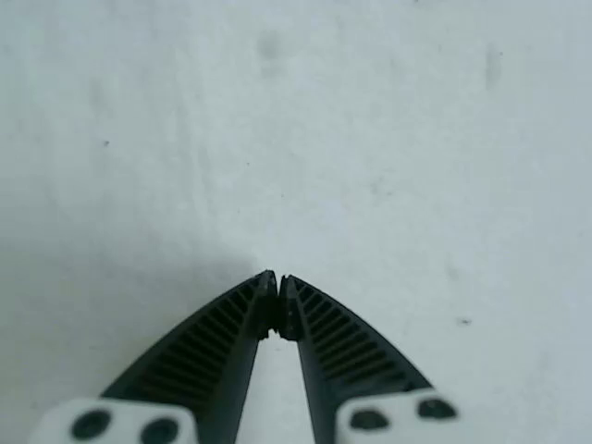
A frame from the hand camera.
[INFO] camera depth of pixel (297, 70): 16.7 centimetres
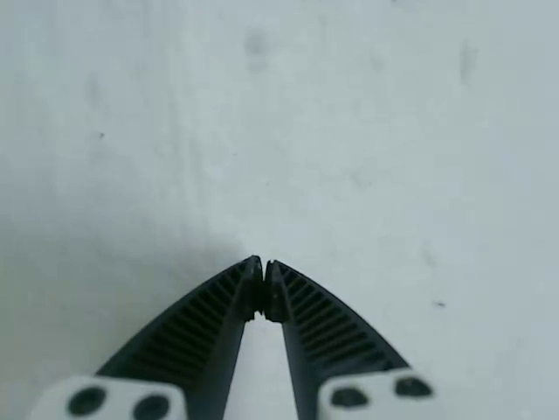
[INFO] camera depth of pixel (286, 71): 15.8 centimetres
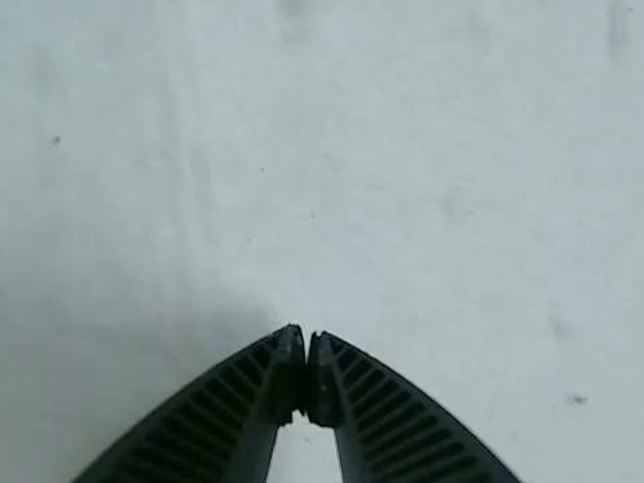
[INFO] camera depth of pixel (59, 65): 14.7 centimetres
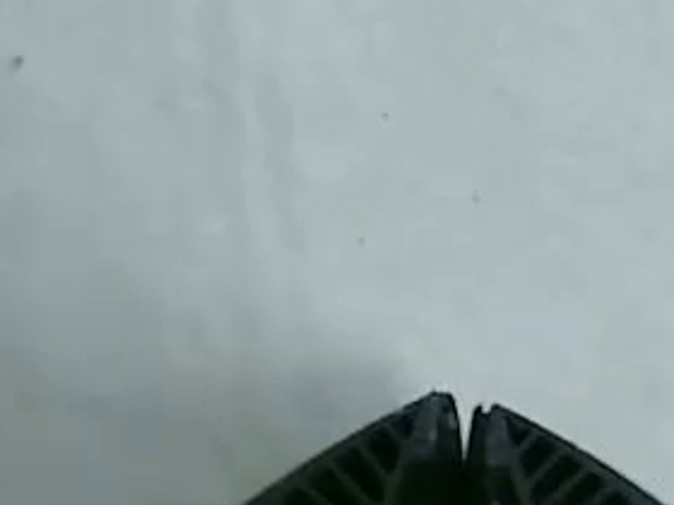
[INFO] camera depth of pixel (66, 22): 15.6 centimetres
